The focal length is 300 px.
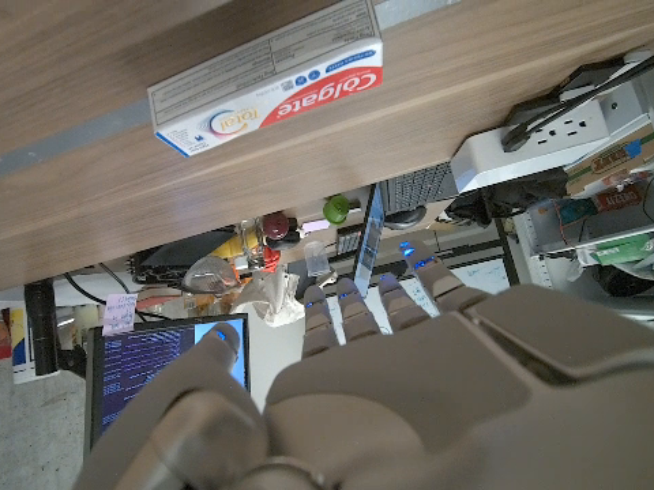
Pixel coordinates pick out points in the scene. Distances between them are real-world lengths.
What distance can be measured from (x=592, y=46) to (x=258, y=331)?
2.123 metres

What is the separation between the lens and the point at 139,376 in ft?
2.066

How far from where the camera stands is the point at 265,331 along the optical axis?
213.7cm

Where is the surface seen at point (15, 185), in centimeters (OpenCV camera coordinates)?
(-26.5, -4.6, 23.6)

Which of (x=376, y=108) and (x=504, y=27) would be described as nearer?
(x=504, y=27)

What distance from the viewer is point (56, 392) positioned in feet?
3.312

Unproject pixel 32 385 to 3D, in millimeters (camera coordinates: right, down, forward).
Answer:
(-1020, 448, 933)

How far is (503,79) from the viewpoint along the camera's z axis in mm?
289

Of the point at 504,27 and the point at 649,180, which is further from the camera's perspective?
the point at 649,180

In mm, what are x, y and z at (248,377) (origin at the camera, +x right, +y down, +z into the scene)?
(-301, 467, 1105)

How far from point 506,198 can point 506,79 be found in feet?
3.681

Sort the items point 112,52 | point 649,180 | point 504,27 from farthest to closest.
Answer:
point 649,180 → point 504,27 → point 112,52

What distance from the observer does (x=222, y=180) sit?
32.2 centimetres

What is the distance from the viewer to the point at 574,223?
1869 millimetres

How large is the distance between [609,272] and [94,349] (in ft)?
7.020

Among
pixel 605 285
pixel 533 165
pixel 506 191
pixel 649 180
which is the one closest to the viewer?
pixel 533 165

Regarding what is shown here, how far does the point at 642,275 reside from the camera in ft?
4.467

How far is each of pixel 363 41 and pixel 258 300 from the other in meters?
1.283

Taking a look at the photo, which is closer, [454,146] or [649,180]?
[454,146]

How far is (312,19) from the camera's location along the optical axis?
173 millimetres

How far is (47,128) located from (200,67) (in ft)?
0.384

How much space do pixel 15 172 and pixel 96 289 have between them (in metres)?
0.638

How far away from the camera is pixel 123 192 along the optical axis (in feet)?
0.958
